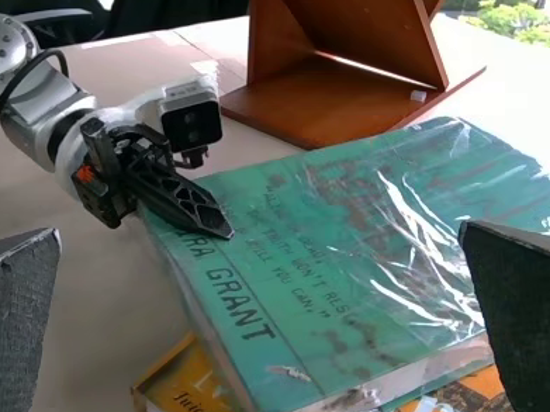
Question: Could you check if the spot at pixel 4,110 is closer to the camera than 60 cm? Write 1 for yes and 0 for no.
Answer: 1

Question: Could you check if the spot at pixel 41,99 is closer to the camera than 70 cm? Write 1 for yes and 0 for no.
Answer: 1

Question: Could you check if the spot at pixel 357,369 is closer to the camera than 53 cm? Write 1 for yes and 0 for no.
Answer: 1

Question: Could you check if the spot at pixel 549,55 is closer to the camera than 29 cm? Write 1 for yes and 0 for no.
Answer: 0

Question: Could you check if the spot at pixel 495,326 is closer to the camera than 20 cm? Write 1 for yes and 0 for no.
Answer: 1

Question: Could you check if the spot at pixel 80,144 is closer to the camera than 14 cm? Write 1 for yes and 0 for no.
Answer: 0

